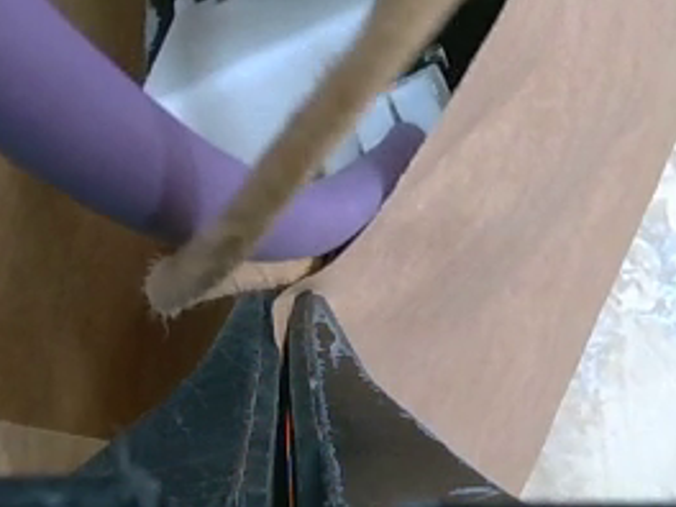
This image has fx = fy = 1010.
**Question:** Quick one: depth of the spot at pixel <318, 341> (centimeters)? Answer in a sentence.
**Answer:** From where the picture was taken, the spot at pixel <318, 341> is about 11.6 centimeters away.

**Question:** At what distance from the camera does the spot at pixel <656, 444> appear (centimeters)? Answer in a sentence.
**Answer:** Along the camera's viewing axis, the spot at pixel <656, 444> is 51.0 centimeters out.

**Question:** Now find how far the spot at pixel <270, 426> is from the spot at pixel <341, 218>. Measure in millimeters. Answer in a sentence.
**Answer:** In the real scene, the spot at pixel <341, 218> and the spot at pixel <270, 426> are separated by 61 millimeters, point to point.

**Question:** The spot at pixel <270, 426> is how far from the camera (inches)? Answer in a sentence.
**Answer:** The depth of the spot at pixel <270, 426> is 3.8 inches.

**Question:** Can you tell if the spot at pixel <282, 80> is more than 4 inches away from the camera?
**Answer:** Yes

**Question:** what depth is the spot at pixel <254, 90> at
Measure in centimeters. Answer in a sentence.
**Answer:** The range from the camera to the spot at pixel <254, 90> is 19.2 centimeters.

